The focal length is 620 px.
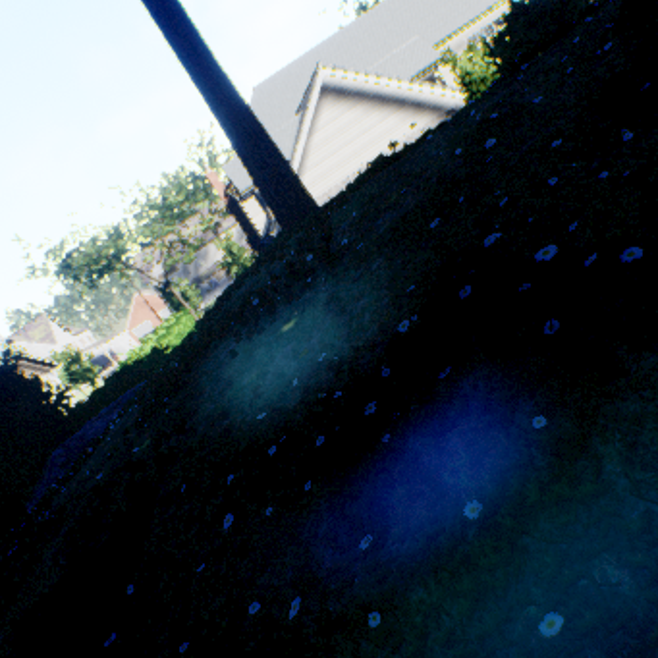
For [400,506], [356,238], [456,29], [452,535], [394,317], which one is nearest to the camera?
[452,535]

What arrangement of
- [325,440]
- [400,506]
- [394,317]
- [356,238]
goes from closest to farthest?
1. [400,506]
2. [325,440]
3. [394,317]
4. [356,238]

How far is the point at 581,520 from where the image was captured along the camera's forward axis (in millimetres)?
1892

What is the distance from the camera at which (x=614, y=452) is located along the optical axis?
6.53 feet

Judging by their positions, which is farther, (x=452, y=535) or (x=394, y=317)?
(x=394, y=317)

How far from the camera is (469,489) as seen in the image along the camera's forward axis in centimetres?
221

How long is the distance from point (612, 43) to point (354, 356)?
280cm

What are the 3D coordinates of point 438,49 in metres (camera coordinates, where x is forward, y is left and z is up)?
(38.21, -6.50, 16.13)

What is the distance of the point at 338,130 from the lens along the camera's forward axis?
1097 inches

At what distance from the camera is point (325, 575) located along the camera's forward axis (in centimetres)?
257

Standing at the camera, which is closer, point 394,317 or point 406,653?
point 406,653

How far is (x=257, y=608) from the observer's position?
267 centimetres

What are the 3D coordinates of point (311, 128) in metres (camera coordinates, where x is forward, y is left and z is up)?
(27.70, 0.69, 8.42)

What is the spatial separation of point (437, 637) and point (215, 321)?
21.7ft

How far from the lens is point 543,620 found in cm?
167

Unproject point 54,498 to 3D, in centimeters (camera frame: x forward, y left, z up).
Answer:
(901, 402, -251)

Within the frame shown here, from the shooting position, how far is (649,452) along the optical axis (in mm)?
1906

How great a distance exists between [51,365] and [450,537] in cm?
4846

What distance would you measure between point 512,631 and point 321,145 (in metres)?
27.5

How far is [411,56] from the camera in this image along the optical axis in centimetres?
3000

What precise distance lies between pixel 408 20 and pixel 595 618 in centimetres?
4355

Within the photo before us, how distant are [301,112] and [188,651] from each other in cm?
2942

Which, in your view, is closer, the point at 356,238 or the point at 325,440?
the point at 325,440
